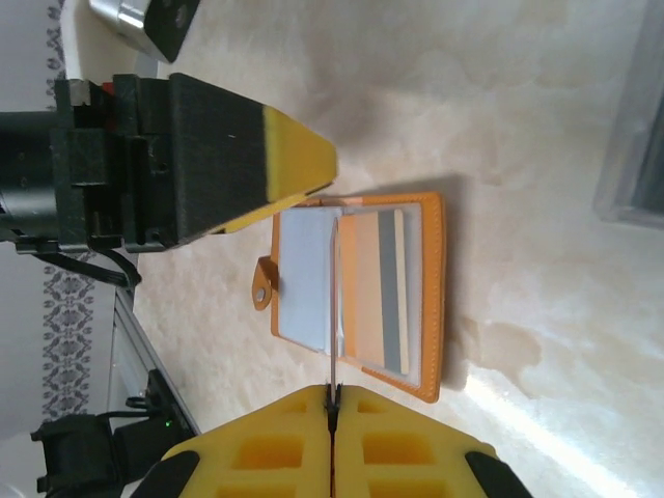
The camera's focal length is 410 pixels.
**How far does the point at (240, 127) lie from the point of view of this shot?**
0.146m.

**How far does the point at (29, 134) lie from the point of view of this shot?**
0.159m.

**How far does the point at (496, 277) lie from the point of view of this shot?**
0.186m.

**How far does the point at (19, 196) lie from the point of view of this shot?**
0.158m.

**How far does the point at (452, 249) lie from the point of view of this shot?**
0.203m.

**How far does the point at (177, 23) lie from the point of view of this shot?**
0.185m.

